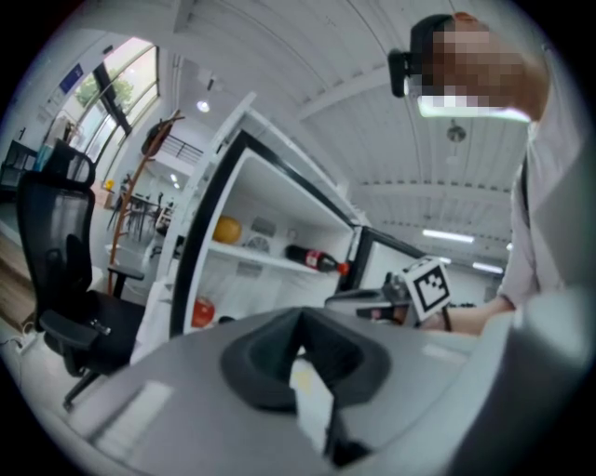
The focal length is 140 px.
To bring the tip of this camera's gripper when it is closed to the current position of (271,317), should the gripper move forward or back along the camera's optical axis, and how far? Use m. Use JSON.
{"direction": "back", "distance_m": 0.023}

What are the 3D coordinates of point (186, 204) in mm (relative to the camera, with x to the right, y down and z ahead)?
(-563, -165, 582)

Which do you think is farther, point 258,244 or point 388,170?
point 388,170

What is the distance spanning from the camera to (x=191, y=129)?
2.402 m

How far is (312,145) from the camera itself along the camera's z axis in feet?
6.071

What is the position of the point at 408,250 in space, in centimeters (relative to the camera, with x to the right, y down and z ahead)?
(38.6, 4.5, 42.3)

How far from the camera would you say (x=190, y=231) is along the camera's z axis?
156mm

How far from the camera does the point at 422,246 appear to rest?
438.9cm

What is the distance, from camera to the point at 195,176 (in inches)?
22.98

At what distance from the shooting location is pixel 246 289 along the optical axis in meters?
0.439

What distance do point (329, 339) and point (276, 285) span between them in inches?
18.75

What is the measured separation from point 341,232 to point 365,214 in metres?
3.898

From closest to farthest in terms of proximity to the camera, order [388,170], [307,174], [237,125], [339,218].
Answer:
[339,218], [237,125], [307,174], [388,170]

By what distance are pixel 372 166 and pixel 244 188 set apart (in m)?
2.570

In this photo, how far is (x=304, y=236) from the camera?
54.8 cm

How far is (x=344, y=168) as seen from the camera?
231.9cm

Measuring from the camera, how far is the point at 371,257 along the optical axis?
399mm

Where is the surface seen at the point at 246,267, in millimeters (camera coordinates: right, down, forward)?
(-171, 96, 432)

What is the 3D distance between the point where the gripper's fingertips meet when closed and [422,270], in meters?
0.165

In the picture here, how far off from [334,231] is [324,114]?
1.957 m

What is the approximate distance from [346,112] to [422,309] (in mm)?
2129

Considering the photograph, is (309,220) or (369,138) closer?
(309,220)

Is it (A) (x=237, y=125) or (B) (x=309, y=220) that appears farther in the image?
(A) (x=237, y=125)

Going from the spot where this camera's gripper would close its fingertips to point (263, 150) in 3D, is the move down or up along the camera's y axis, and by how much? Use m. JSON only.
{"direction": "up", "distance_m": 0.195}

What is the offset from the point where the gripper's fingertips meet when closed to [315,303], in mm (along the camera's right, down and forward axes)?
(45, 164, 324)

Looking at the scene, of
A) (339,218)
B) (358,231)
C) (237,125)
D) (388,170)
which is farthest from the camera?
(388,170)

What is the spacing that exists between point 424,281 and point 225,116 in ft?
11.319
